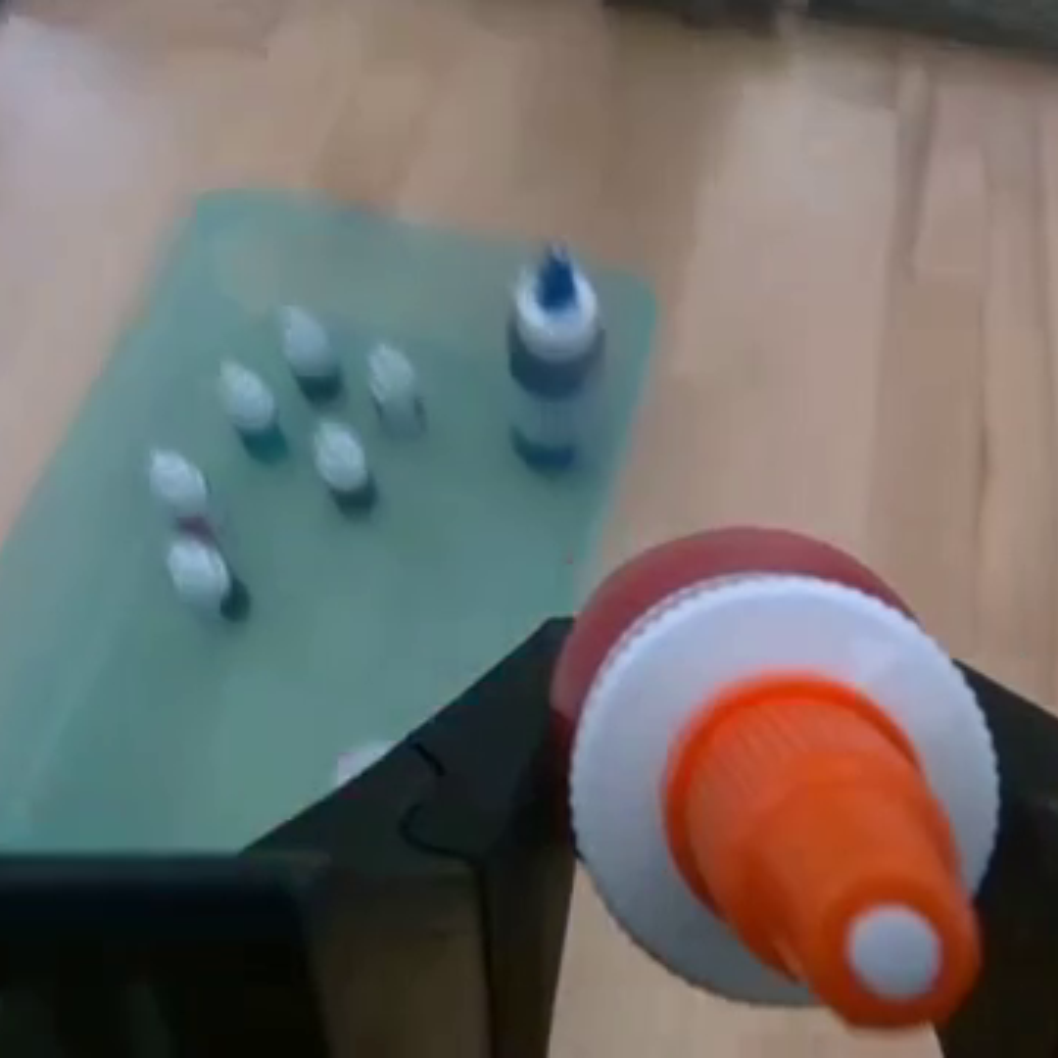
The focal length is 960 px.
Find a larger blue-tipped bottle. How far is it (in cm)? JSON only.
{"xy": [556, 336], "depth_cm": 31.7}
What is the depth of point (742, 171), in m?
0.48
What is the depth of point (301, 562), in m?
0.38
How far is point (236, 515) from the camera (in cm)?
38.2
